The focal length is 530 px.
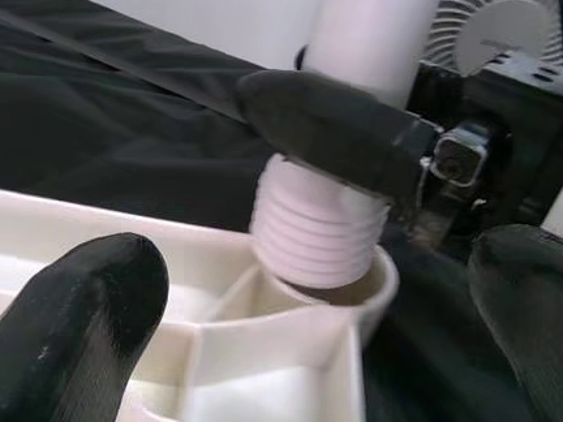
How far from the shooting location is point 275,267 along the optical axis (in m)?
0.205

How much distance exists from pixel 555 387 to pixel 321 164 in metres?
0.087

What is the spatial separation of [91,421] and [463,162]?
0.335 ft

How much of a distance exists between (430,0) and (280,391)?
0.149 meters

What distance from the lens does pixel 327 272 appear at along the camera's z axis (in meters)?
0.200

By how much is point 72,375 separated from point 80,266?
18mm

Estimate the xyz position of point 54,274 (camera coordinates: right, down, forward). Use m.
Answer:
(-0.033, 0.009, 0.074)

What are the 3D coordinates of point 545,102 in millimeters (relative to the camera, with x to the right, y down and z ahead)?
(69, -28, 137)

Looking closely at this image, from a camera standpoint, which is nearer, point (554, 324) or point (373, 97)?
point (554, 324)

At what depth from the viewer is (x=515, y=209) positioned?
0.468ft

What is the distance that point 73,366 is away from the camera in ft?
0.207

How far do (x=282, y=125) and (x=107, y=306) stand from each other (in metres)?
0.089

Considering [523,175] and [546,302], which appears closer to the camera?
[546,302]

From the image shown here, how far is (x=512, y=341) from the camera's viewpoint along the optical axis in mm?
87

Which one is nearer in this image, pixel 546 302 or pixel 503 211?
pixel 546 302

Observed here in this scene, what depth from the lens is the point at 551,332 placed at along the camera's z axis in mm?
77

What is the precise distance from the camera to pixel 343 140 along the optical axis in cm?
14.0

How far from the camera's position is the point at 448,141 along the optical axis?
0.130 meters

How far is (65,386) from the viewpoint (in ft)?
0.202

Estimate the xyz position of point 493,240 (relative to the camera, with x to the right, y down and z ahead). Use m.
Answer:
(0.038, 0.005, 0.094)

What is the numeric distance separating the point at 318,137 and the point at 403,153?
0.079 ft
